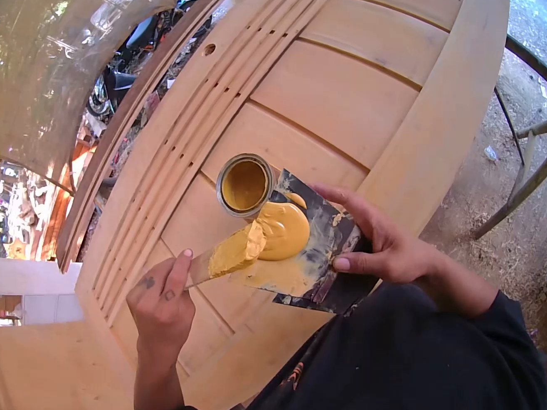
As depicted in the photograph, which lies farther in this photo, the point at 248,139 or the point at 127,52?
the point at 127,52

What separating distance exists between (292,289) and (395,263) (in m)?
0.104

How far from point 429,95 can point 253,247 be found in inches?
17.90

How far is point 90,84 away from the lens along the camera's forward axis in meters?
1.756

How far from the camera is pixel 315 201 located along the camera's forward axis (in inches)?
9.07

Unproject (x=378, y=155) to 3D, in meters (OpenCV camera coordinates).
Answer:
(0.200, -0.094, 0.447)

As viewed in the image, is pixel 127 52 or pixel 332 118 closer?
pixel 332 118

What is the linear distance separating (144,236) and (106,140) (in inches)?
21.06

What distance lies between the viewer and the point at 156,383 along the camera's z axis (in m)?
0.249

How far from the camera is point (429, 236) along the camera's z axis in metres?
1.124

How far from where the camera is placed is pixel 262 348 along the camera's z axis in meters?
0.473

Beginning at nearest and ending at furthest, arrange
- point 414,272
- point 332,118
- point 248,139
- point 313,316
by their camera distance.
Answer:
1. point 414,272
2. point 313,316
3. point 332,118
4. point 248,139

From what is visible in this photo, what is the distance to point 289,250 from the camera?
230 millimetres

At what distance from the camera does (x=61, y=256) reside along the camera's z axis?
93.4 cm

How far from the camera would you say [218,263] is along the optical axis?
22.0 centimetres

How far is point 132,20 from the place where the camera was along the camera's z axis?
167.2 centimetres

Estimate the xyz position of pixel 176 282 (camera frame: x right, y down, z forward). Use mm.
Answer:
(-94, 77, 231)

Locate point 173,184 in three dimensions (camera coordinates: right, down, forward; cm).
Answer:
(-26.4, -5.6, 64.5)

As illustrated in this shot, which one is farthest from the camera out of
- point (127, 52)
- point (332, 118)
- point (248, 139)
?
point (127, 52)

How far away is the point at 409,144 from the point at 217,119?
1.467ft

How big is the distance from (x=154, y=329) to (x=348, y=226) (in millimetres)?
224

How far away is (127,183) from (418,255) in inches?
32.05
